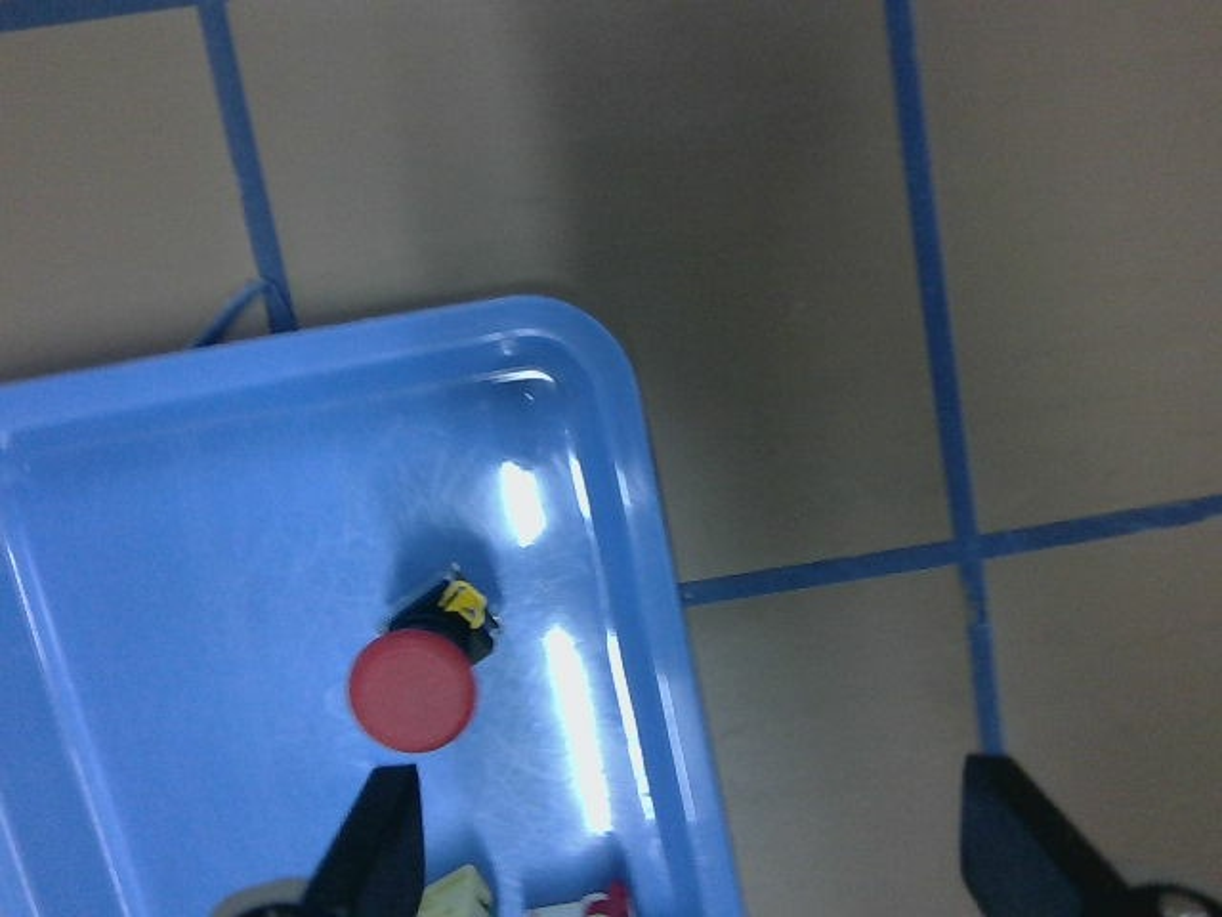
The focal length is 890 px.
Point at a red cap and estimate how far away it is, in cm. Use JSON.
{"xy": [409, 682], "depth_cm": 26.9}
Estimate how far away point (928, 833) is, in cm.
37.4
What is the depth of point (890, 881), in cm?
37.7
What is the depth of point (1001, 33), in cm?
31.8
